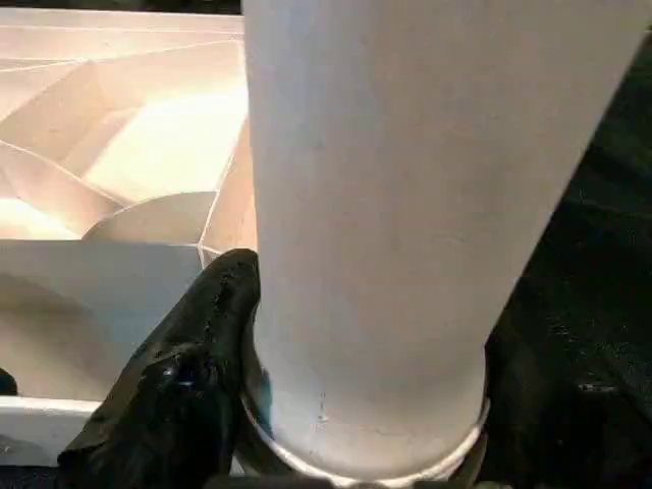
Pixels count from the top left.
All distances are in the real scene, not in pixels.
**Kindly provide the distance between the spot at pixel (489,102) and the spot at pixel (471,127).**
~3 mm

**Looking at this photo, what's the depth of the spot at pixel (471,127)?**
~47 mm

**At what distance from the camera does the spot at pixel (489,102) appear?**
~45 mm

